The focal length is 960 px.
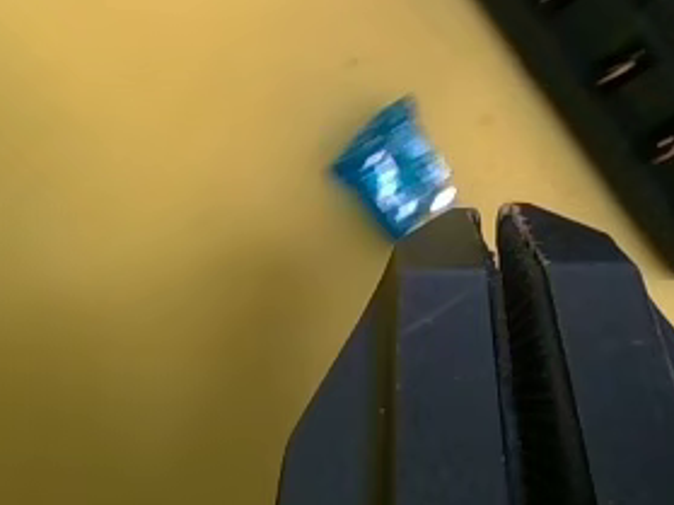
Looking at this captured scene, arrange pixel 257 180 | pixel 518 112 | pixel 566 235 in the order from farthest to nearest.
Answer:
pixel 518 112, pixel 257 180, pixel 566 235

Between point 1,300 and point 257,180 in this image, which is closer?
point 1,300

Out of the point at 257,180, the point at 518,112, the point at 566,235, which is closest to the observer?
the point at 566,235

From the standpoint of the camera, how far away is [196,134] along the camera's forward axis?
11.1 centimetres

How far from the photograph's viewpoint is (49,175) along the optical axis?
95 mm

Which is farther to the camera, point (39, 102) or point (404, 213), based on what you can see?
point (404, 213)

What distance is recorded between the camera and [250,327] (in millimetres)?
103

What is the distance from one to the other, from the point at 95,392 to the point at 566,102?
108 millimetres

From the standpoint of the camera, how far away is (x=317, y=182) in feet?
0.40

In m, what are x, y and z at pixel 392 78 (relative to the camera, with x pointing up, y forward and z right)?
(0.027, 0.143, 0.008)

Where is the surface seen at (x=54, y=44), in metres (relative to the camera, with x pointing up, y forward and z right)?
(0.022, 0.101, -0.030)

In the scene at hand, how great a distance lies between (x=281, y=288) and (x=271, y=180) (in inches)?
0.58

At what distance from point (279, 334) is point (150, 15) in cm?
4.1

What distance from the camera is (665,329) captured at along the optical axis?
7.1 centimetres

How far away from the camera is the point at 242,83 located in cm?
12.0

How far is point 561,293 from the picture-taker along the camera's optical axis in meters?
0.07

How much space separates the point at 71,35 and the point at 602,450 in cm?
7.2

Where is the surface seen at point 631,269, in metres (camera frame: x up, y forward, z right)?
(-0.001, 0.076, 0.024)

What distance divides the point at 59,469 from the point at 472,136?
0.09m

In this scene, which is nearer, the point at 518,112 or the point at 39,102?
the point at 39,102

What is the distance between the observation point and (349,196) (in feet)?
0.41

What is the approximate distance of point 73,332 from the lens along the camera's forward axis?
0.295ft

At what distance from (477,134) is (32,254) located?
81 millimetres
